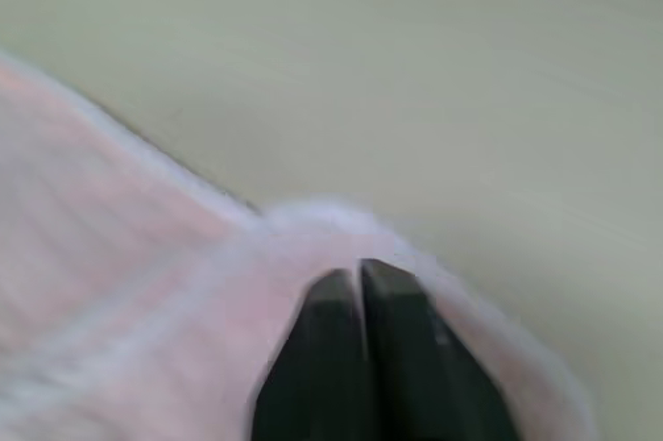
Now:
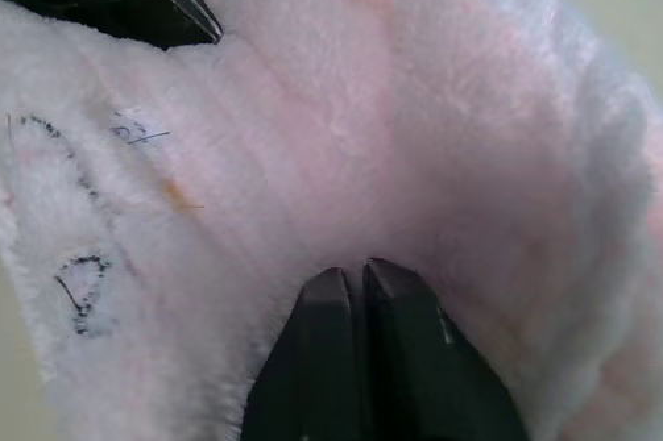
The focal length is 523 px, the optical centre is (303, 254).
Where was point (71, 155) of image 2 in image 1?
out of view
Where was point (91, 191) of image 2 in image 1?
out of view
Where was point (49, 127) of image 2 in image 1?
out of view
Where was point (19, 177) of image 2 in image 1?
out of view
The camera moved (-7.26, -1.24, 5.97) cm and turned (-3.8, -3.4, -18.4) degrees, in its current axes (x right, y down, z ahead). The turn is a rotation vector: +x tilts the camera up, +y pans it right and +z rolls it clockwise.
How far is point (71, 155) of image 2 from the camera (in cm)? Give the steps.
Match in image 1: out of view, so can't triangulate
Depth ≈ 9.1 cm
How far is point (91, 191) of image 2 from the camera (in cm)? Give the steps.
Match in image 1: out of view, so can't triangulate
Depth ≈ 8.8 cm
